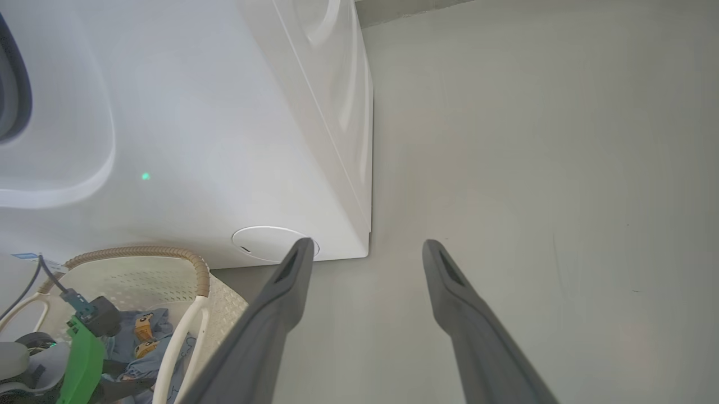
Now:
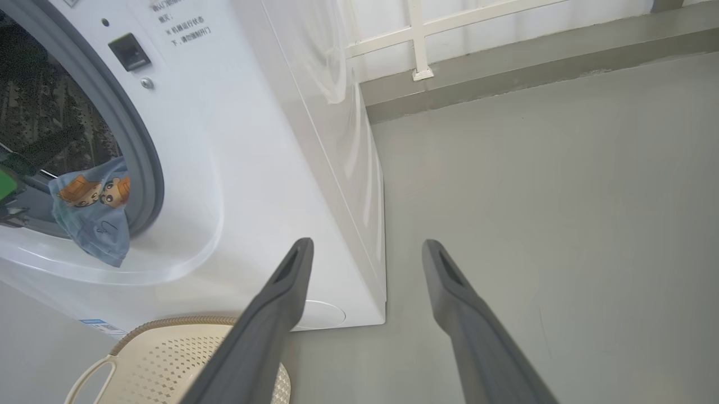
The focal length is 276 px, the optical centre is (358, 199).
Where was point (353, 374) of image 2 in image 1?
[329, 313]
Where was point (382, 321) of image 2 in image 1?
[364, 254]
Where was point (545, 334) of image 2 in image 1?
[561, 273]
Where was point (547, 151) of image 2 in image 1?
[576, 60]
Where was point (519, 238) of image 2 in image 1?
[536, 161]
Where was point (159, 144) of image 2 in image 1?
out of view
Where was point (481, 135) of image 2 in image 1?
[496, 41]
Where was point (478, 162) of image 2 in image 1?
[490, 72]
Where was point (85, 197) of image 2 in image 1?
out of view
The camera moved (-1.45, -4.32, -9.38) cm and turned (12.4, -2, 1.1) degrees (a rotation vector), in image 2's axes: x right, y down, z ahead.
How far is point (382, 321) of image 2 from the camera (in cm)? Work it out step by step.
In image 1: (364, 254)
Lens distortion: small
Corrected for the turn = (364, 254) rotated by (-12.4, 2, -1.1) degrees = (376, 320)
Disparity in x = 376 − 382 = -6 px, too small to triangulate
Depth by eye ≈ 42.0 cm
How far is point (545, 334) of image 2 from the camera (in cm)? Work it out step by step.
In image 1: (561, 273)
Lens distortion: small
Corrected for the turn = (561, 273) rotated by (-12.4, 2, -1.1) degrees = (597, 341)
Disparity in x = 597 − 545 = 52 px
Pixels from centre = 597 − 358 = 239 px
Depth = (focal length × move right − pixels from centre × move ahead) ÷ disparity = (276 × (-1.45) − 239 × (-9.38)) ÷ 52 = (-400.2 − (-2241.82)) ÷ 52 = 1841.62 ÷ 52 = 35.4 cm
